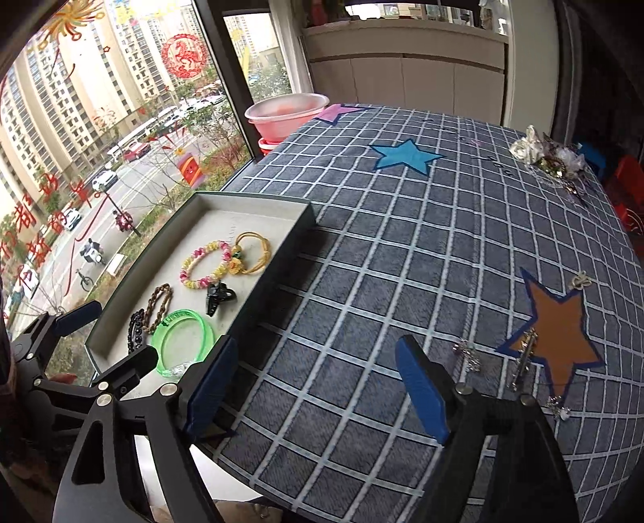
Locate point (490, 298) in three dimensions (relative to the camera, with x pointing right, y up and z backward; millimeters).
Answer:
(164, -22, -191)

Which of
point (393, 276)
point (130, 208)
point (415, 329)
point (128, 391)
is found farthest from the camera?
point (130, 208)

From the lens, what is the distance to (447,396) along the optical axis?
2.70 inches

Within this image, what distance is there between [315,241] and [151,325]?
0.21 m

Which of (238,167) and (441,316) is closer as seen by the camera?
(441,316)

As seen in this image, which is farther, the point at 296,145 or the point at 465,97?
the point at 465,97

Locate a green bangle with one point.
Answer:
(183, 336)

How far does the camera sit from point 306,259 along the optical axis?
0.26m

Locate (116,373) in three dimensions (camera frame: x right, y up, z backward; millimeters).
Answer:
(-118, -58, -102)

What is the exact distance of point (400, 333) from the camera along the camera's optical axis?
0.20 m

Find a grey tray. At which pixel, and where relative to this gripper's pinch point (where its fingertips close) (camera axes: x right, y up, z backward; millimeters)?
(282, 258), offset (-33, 53, -111)

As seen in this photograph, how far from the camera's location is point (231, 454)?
15.7cm

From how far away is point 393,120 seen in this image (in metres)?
0.45

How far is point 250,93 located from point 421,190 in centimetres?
118.1

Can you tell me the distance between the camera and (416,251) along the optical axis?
0.785 feet

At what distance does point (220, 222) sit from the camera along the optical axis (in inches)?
13.07

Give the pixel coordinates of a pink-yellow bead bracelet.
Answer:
(203, 266)

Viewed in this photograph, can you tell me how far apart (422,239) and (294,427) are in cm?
22.1

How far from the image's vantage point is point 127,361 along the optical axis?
0.366 feet

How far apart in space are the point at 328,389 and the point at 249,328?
89 mm
